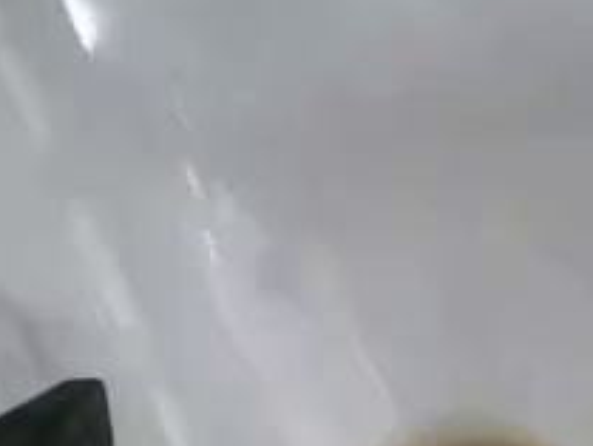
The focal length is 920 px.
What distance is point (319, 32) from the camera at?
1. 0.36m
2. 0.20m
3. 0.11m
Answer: 1. 0.36m
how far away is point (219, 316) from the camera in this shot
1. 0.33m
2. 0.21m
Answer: 1. 0.33m
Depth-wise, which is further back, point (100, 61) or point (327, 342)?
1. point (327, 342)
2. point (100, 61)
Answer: 2. point (100, 61)
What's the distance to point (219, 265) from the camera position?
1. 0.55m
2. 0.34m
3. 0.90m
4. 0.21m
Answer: 2. 0.34m
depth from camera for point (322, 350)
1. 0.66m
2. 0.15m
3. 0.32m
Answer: 3. 0.32m
